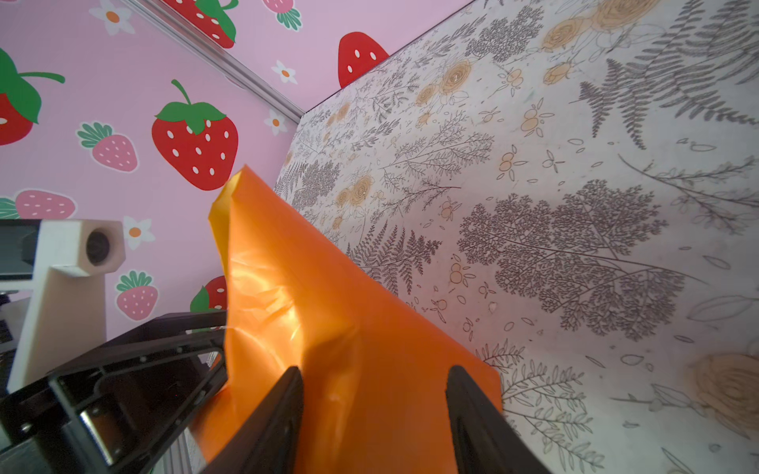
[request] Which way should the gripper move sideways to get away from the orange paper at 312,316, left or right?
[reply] Right.
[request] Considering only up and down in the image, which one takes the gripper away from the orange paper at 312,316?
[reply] Down.
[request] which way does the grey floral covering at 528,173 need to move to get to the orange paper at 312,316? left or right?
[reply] Left.
